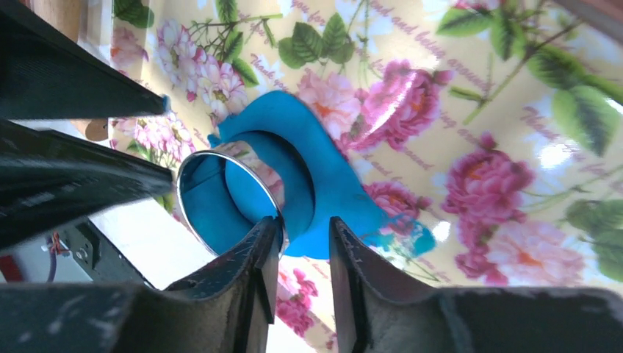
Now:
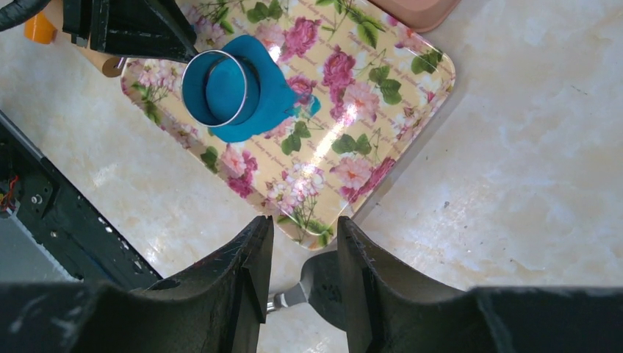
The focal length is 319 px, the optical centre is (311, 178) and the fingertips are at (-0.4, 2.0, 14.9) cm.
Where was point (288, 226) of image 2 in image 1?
out of view
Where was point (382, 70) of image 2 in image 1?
[609, 207]
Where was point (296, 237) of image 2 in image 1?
out of view
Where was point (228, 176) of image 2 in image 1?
[275, 296]
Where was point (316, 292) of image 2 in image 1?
out of view
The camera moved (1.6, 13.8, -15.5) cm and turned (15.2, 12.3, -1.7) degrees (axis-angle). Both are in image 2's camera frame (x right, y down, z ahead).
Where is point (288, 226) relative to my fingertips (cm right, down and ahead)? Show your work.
In image 1: out of view, so can't triangulate
Depth by eye ~ 32.3 cm
Right of the camera = (x - centre x) * depth / focal length = (288 - 311) * 32.3 / 319 = -2.3 cm
Down from the camera = (y - centre y) * depth / focal length = (226 - 178) * 32.3 / 319 = 4.9 cm
From the fingertips = (right, down, depth) - fingertips = (-2.3, 4.9, 32.3) - (-0.4, 2.0, 14.9) = (-1.9, 2.9, 17.4) cm
Would the fingertips close on that exact spot? no
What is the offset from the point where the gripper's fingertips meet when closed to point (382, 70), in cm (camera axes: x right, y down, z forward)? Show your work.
In image 1: (609, 207)
Lens distortion: small
Without the rotation = (609, 207) rotated by (-15.2, -12.3, 1.7) degrees = (511, 292)
Disparity in y = 292 - 70 = 222 px
Pixels from centre = 292 - 178 = 114 px
Depth = (focal length * move down - pixels from centre * move ahead) / disparity = (319 * 13.8 - 114 * (-15.5)) / 222 = (4402.2 - (-1767)) / 222 = 6169.2 / 222 = 27.8 cm
Right of the camera = (x - centre x) * depth / focal length = (382 - 311) * 27.8 / 319 = 6.2 cm
Down from the camera = (y - centre y) * depth / focal length = (70 - 178) * 27.8 / 319 = -9.4 cm
From the fingertips = (right, down, depth) - fingertips = (6.2, -9.4, 27.8) - (-0.4, 2.0, 14.9) = (6.6, -11.4, 12.9) cm
Would the fingertips close on that exact spot? no
